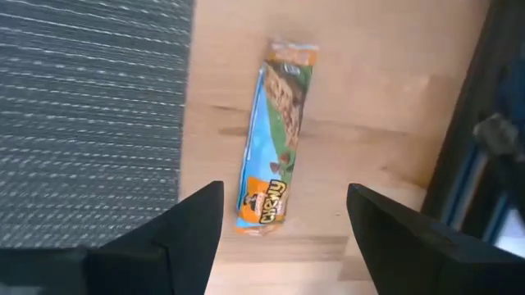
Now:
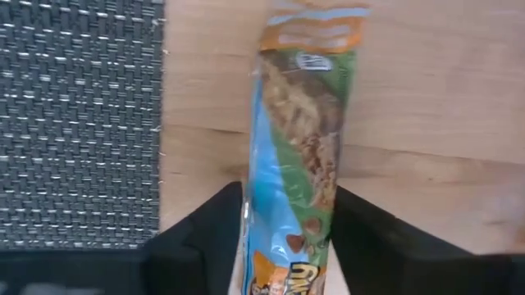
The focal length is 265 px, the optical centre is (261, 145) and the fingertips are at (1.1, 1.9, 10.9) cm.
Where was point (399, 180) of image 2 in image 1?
[326, 139]
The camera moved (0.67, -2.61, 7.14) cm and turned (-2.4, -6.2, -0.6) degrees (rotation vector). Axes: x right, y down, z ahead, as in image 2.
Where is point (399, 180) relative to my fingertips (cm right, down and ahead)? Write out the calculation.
Same point in image 1: (326, 139)
Lens distortion: small
Without the rotation = (326, 139) rotated by (2.4, 6.2, 0.6) degrees = (358, 128)
Shift in y = 128 − 180 = -52 px
Pixels from centre = 128 − 145 = -17 px
Depth = (focal length × move down − pixels from centre × move ahead) / shift = (265 × (-2.61) − (-17) × 7.14) / (-52) = (-691.65 − (-121.38)) / (-52) = -570.27 / (-52) = 11.0 cm
Right of the camera = (x − centre x) × depth / focal length = (399 − 261) × 11.0 / 265 = 5.7 cm
Down from the camera = (y − centre y) × depth / focal length = (180 − 145) × 11.0 / 265 = 1.5 cm
Offset = (right, down, depth) − fingertips = (5.7, 1.5, 11.0) − (1.1, 1.9, 10.9) = (4.6, -0.4, 0.1) cm
If I closed now, would that point be between the fingertips? maybe
